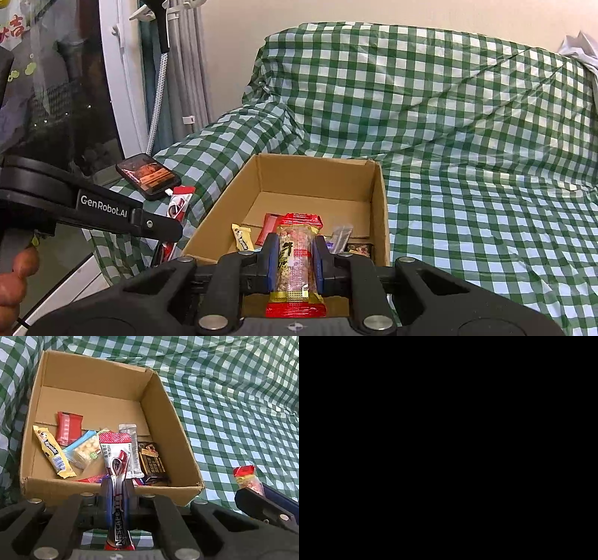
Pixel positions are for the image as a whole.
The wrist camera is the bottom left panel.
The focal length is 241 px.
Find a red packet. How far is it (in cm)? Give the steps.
Position in the image: (68, 427)
Edges: (56, 428), (81, 430)
Apparent size = sqrt((81 - 56)**2 + (430 - 428)**2) = 25 px
Real size ~ 5.1 cm
Depth = focal length * real size / apparent size = 241 * 5.1 / 25 = 49.2 cm
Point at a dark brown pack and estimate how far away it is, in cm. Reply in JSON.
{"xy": [152, 462], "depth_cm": 47.7}
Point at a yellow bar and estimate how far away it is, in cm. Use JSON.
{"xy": [53, 449], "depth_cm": 41.7}
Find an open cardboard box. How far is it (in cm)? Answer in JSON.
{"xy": [166, 409], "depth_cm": 52.5}
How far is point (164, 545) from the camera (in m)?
0.064
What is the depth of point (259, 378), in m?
0.910
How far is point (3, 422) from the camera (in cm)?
39.5
